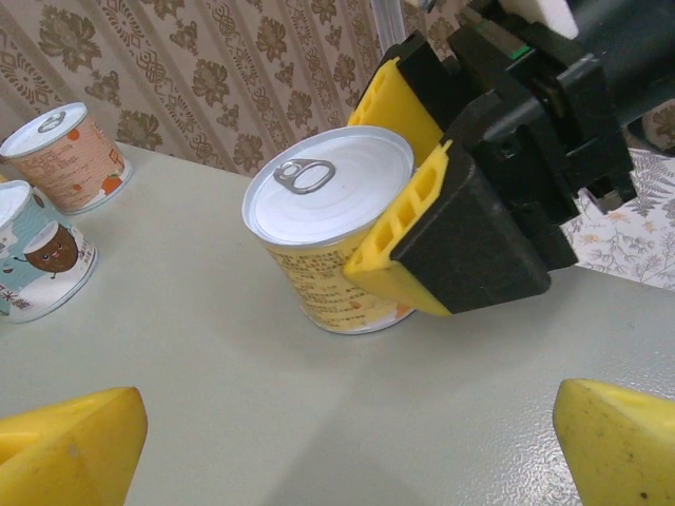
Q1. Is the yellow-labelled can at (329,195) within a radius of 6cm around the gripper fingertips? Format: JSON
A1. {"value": false}

